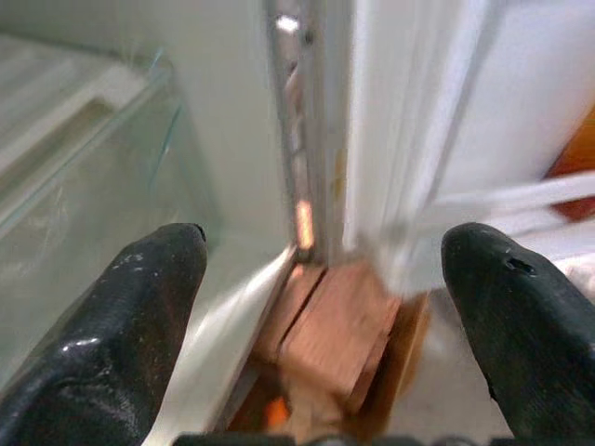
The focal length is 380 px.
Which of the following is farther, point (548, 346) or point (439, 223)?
point (439, 223)

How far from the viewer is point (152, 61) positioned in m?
0.264

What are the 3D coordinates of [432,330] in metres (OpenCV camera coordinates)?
(0.223, 0.181, 0.634)

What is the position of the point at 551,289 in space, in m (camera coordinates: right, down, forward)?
(0.044, 0.012, 0.066)

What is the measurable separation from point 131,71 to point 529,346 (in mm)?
267

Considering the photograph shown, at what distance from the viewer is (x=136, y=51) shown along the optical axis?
256mm

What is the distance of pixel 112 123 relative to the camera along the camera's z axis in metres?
0.248

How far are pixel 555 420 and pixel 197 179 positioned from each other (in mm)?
348

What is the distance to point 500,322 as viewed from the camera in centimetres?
7.7

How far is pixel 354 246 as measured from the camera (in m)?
0.408

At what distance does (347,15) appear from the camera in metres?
0.221

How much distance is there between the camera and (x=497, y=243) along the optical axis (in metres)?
0.083

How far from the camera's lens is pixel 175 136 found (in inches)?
12.52

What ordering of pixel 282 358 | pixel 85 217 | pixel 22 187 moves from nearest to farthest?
pixel 22 187 → pixel 85 217 → pixel 282 358

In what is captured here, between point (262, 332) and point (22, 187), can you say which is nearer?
point (22, 187)

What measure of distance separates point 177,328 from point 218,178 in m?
0.306

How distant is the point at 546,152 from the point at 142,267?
39.2cm

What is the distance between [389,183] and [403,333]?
359 millimetres

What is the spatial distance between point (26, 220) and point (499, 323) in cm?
24.1

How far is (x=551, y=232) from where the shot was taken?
1.156 feet

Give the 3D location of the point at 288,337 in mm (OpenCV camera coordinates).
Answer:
(-12, 132, 434)

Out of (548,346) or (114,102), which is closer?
(548,346)

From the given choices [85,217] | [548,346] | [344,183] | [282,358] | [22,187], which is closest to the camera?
[548,346]
